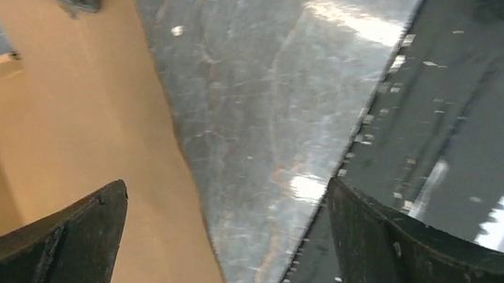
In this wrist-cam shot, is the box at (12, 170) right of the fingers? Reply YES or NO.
NO.
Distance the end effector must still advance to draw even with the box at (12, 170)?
10.2 cm.
